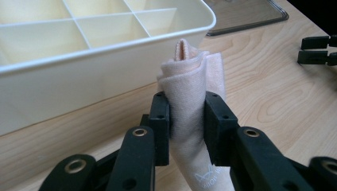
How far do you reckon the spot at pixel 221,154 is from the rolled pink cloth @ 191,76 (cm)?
3.8cm
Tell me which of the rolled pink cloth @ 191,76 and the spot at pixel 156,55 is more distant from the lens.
the spot at pixel 156,55
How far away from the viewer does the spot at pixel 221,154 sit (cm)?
7.5cm
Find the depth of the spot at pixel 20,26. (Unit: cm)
13.0cm
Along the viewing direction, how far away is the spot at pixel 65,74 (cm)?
10.7cm
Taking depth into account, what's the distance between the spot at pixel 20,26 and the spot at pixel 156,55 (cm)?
10.5cm
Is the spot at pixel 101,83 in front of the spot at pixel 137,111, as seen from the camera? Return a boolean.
true
